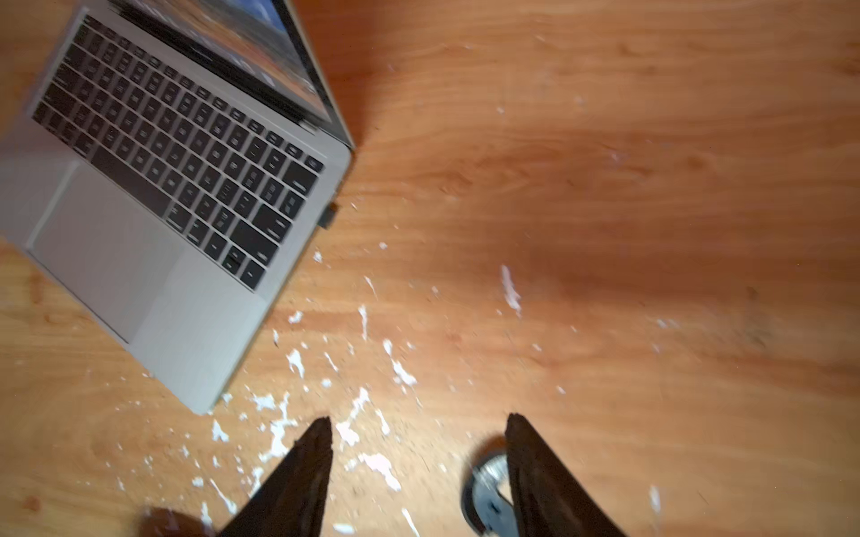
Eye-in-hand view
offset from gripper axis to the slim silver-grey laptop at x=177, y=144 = left: 19.9 cm, then up: 5.9 cm
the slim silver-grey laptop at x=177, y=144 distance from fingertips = 28.3 cm
